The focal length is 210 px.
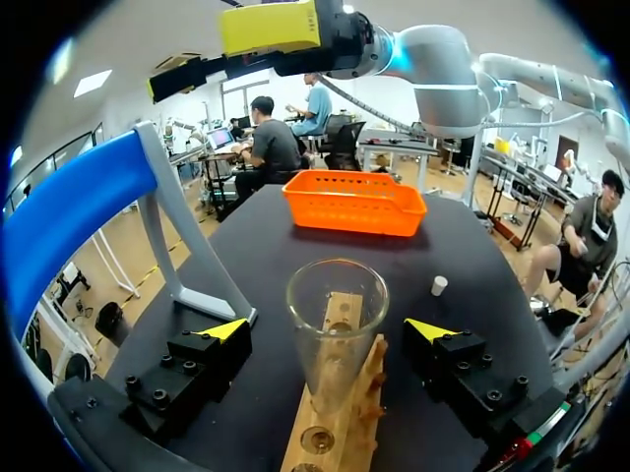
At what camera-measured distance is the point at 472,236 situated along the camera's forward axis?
41.8 cm

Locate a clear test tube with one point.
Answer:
[338, 324]

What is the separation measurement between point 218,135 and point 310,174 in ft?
5.846

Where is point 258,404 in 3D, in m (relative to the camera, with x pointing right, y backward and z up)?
(-0.073, -0.171, -0.173)

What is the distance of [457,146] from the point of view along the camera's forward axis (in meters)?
3.121

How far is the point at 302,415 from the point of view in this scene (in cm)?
10.6

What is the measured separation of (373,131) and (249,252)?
247.3 centimetres

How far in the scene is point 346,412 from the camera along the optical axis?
0.353 ft

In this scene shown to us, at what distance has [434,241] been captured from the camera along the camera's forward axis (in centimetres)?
40.3

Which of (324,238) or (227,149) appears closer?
(324,238)

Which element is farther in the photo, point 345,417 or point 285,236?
point 285,236

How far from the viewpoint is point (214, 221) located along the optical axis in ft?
6.863

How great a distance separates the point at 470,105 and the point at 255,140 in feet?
5.150

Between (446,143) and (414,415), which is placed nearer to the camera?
(414,415)

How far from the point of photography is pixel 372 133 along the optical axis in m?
2.026

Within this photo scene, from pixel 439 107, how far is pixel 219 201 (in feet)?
8.254

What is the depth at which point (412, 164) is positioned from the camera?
12.605 ft

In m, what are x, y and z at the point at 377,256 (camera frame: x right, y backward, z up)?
(0.095, -0.372, -0.018)
